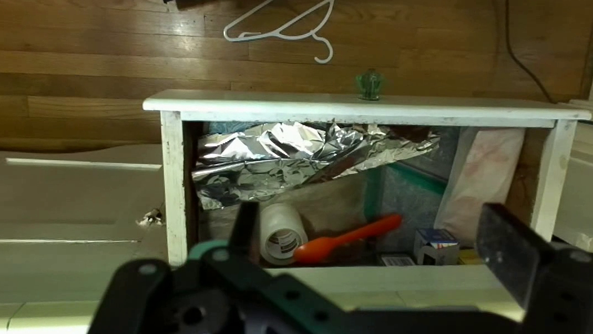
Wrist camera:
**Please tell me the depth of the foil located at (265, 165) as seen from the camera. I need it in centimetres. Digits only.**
47.0

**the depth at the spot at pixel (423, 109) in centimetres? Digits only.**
40.6

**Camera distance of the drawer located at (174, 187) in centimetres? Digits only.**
41.1

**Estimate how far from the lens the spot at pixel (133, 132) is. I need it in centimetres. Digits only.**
115.9

